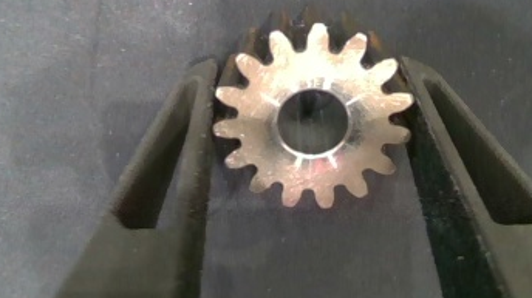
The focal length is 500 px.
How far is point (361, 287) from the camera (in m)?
0.150
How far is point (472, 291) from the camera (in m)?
0.076
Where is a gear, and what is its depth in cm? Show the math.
Location: (311, 127)
Edge pixels: (307, 189), (321, 24)
Size in pixels = √((321 - 307)² + (189 - 24)²) = 166 px
Physical size ≈ 3.5 cm
Depth = focal length · physical size / size in pixels = 500 · 3.5 / 166 = 10.5 cm
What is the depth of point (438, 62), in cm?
12.4
